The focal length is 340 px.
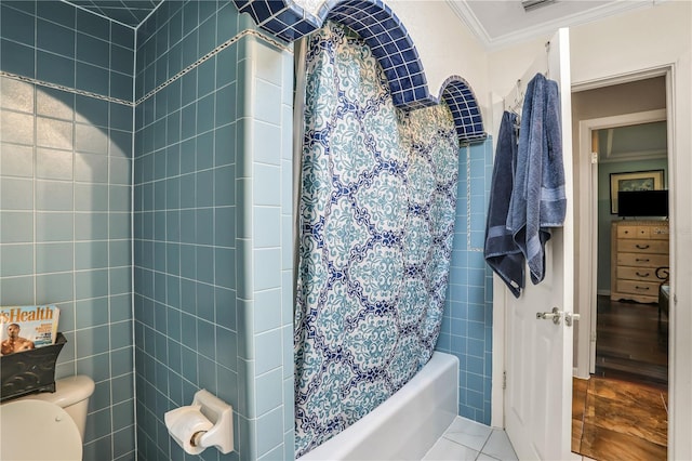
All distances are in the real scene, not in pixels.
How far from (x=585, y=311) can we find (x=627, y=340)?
1654 mm

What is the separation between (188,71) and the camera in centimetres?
113

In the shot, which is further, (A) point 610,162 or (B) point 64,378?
(A) point 610,162

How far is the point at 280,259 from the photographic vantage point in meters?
0.98

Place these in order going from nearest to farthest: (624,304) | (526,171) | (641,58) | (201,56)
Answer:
(201,56)
(526,171)
(641,58)
(624,304)

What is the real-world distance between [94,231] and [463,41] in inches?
79.5

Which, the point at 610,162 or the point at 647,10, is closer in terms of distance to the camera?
the point at 647,10

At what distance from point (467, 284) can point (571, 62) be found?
1.39 metres

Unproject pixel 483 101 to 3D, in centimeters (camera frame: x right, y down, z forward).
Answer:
(86, -81, 209)

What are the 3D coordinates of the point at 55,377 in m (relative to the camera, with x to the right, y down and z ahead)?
(-1.06, 0.53, 1.22)

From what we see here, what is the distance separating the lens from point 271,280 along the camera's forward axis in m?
0.96

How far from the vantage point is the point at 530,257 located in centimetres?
136

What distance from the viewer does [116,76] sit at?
1.36m

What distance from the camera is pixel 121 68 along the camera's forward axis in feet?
4.50

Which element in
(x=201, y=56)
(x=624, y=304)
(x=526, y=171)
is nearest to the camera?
(x=201, y=56)

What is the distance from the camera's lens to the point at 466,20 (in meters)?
1.86

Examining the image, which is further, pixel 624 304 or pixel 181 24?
pixel 624 304

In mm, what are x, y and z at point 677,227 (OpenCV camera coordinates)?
(1607, -13, 1629)

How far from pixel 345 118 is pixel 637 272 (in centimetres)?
653

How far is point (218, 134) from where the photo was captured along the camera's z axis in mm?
995

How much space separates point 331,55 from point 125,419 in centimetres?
164

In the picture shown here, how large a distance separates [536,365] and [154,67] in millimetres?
2093

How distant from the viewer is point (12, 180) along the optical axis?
3.73ft
